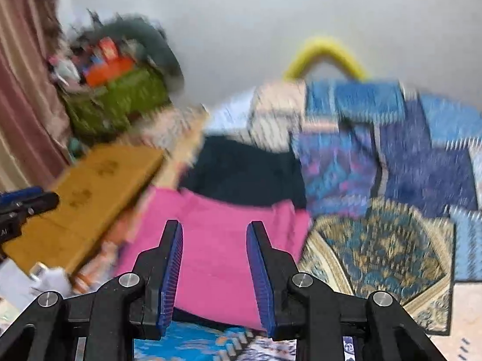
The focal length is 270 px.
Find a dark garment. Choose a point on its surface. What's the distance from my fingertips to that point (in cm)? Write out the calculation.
Where the fingertips would meet: at (212, 239), depth ≈ 12.9 cm
Dark garment: at (236, 173), depth ≈ 45.1 cm
Forward = object depth - fingertip depth = 45.1 - 12.9 = 32.2 cm
Right of the fingertips ≈ 4.3 cm
Down from the fingertips ≈ -2.2 cm
Total distance = sqrt(forward^2 + right^2 + down^2) = sqrt(32.2^2 + 4.3^2 + (-2.2)^2) = 32.6 cm
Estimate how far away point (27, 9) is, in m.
1.30
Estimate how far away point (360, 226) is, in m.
0.32
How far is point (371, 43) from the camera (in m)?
1.04
